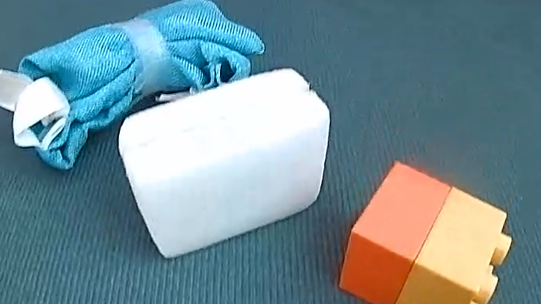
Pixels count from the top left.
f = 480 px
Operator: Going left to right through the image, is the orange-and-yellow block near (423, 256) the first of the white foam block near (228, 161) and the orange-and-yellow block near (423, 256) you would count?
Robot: No.
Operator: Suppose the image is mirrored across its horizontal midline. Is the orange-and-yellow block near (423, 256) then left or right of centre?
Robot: Right.
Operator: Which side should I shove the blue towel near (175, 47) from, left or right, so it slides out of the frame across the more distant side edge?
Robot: Left.
